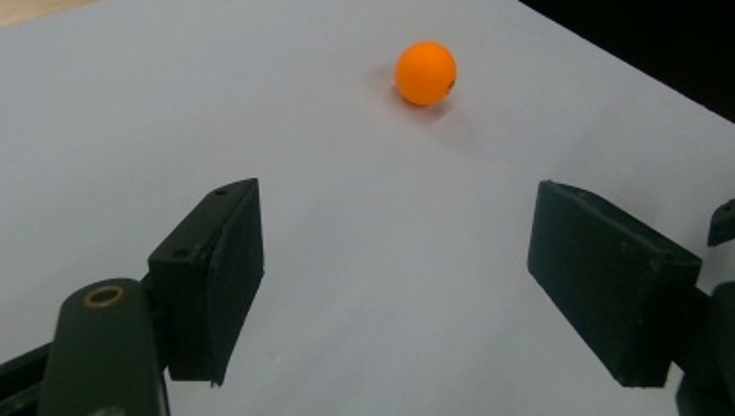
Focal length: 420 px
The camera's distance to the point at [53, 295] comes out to 0.17 m.
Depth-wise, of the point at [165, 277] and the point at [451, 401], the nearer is the point at [165, 277].
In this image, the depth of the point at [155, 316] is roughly 0.07 m.
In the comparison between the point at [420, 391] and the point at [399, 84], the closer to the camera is the point at [420, 391].
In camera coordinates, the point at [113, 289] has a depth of 0.07 m.
